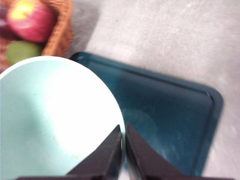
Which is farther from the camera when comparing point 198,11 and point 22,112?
point 198,11

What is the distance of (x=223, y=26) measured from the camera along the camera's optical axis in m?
0.27

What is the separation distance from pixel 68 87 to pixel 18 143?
70 millimetres

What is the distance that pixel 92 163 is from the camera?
7.4 cm

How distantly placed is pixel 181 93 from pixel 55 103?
0.18 m

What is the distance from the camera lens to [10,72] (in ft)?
0.43

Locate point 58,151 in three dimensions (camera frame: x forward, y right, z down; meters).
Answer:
(0.173, -0.066, 0.063)

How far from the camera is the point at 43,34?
0.931ft

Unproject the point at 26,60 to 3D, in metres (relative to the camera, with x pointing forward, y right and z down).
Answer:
(0.130, -0.074, -0.022)

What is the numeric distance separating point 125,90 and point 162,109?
6.6 cm

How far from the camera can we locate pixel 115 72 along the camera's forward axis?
0.29 metres

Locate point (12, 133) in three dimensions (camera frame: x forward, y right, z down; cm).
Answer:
(15.7, -10.2, 4.1)

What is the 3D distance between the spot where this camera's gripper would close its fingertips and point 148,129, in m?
0.14

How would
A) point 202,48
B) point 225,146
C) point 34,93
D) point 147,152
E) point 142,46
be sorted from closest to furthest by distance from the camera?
point 147,152 → point 34,93 → point 225,146 → point 202,48 → point 142,46

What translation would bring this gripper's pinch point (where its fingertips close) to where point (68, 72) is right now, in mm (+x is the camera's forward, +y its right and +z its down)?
(19, -47, -44)

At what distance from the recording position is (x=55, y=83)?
15.8 centimetres

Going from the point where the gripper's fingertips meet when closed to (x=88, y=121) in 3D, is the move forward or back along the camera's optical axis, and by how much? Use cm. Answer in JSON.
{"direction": "forward", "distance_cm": 4.6}

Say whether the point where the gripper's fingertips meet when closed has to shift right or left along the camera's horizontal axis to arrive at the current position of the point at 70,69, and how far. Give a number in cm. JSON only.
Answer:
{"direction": "left", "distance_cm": 4.3}

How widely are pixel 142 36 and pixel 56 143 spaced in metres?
0.22

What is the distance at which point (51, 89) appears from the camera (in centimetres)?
16.3

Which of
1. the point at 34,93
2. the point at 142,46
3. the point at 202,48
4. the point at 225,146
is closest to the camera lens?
the point at 34,93

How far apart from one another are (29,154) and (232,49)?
303mm

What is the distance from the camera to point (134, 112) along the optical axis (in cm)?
27.0

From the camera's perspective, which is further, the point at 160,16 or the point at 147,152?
the point at 160,16

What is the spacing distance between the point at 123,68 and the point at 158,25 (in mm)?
99

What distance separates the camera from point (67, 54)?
1.074 feet

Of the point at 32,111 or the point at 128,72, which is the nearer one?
the point at 32,111
